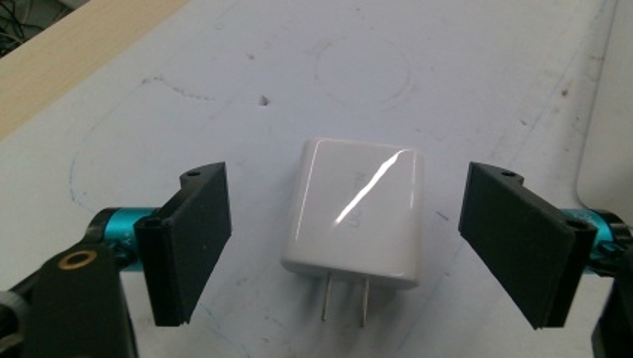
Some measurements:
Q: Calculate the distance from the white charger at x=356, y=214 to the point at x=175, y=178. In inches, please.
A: I'd say 3.5 inches.
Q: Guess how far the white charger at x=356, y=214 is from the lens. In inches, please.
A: It's about 4.4 inches away.
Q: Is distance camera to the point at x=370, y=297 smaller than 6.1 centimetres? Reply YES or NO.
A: NO.
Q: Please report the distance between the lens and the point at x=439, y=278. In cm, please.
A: The point at x=439, y=278 sits about 12.5 centimetres away.
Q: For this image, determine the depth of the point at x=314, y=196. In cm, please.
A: Depth: 11.5 centimetres.
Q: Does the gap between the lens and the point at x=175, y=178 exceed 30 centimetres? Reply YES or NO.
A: NO.
